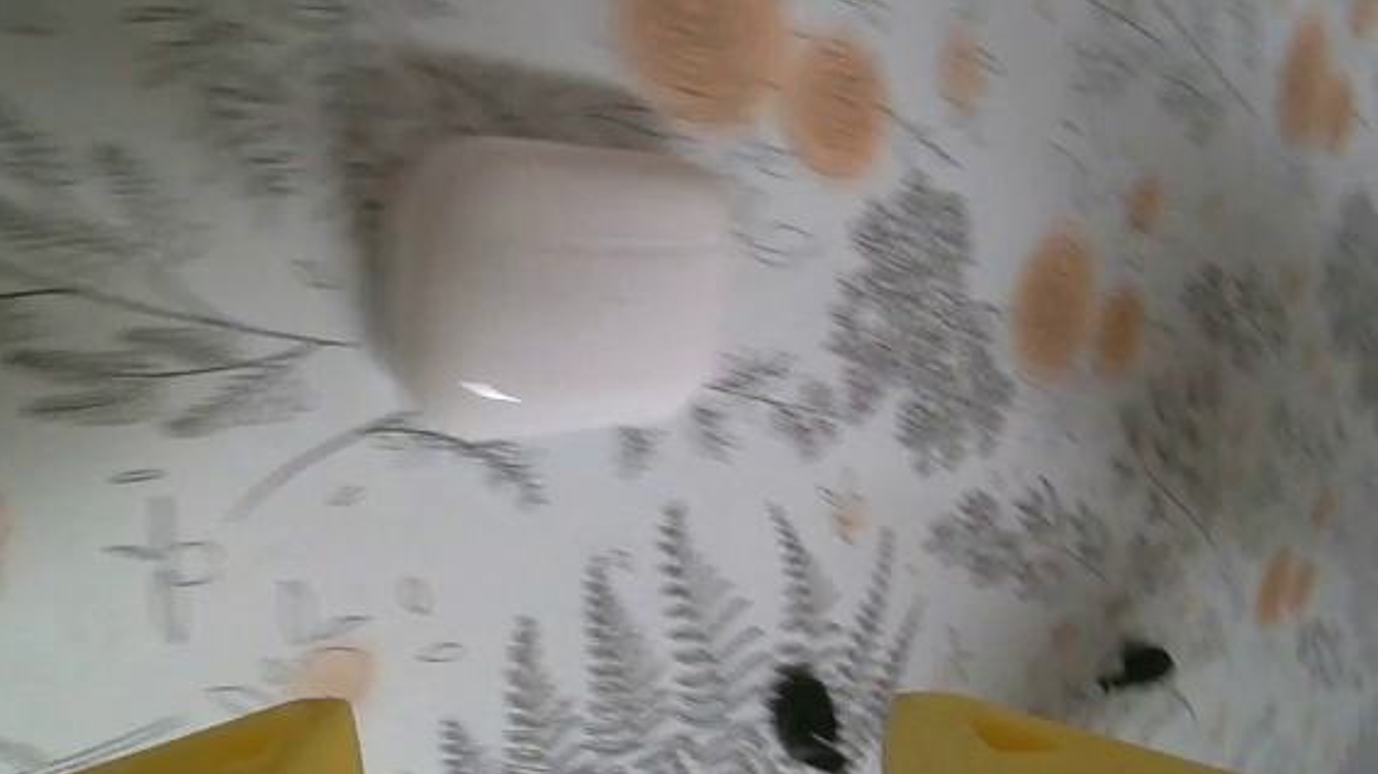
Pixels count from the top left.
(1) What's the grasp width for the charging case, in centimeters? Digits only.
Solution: 5.7
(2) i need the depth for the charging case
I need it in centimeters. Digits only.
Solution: 13.8
